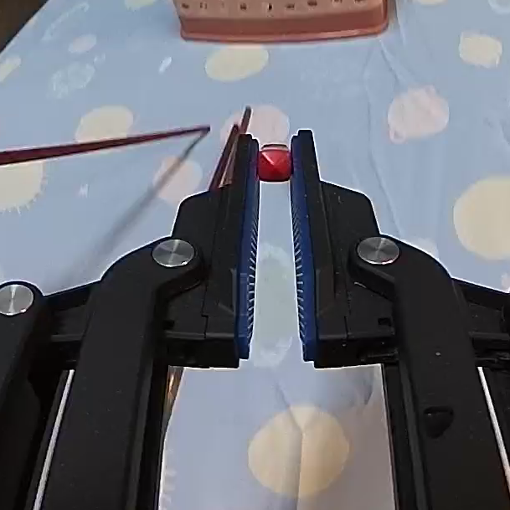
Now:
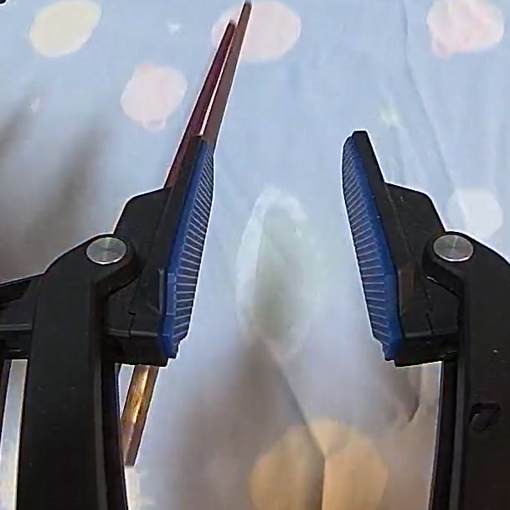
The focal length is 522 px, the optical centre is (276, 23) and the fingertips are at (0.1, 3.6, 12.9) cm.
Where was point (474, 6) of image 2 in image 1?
[425, 100]
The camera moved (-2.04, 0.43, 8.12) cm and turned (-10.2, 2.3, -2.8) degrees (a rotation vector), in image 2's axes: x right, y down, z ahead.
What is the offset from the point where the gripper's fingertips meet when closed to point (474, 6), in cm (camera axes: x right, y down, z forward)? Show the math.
In image 1: (425, 100)
Lens distortion: small
Corrected for the turn = (425, 100) rotated by (10.2, -2.3, 2.8) degrees = (399, 13)
Shift in x = 399 - 474 = -75 px
Pixels from centre = 399 - 276 = 123 px
Depth = (focal length × move right - pixels from centre × move ahead) / shift = (522 × (-2.04) - 123 × 8.12) / (-75) = (-1064.88 - 998.76) / (-75) = -2063.64 / (-75) = 27.5 cm
Right of the camera ≈ 11.0 cm
Down from the camera ≈ -1.0 cm
From the fingertips = (right, down, depth) - fingertips = (11.0, -1.0, 27.5) - (0.1, 3.6, 12.9) = (10.9, -4.6, 14.6) cm
Between the fingers? no
